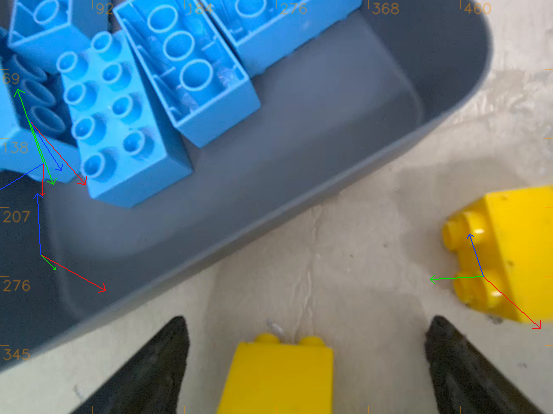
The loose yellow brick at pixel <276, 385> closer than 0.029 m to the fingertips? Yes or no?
Yes.
